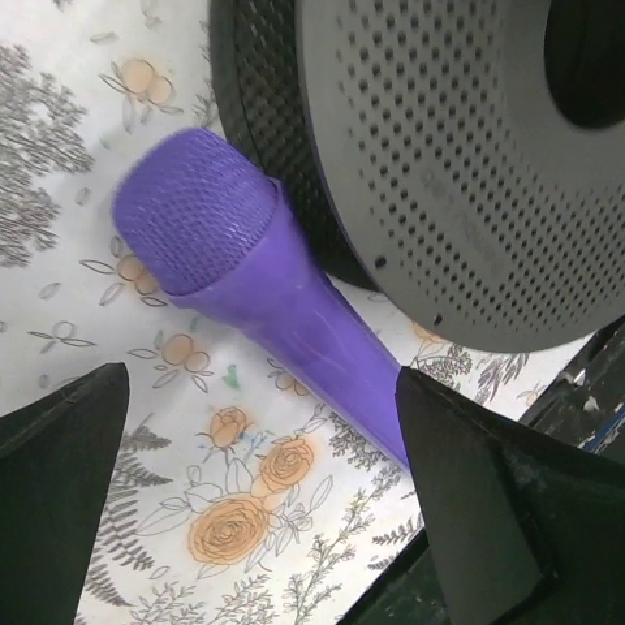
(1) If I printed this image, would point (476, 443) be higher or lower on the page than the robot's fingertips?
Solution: Point (476, 443) is lower in the image.
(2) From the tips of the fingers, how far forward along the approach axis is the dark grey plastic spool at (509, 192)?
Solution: 4 cm from the fingertips.
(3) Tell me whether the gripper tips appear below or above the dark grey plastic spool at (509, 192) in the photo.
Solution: In the photo, the gripper tips are below the dark grey plastic spool at (509, 192).
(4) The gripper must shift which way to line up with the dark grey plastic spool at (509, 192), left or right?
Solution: Should be right.
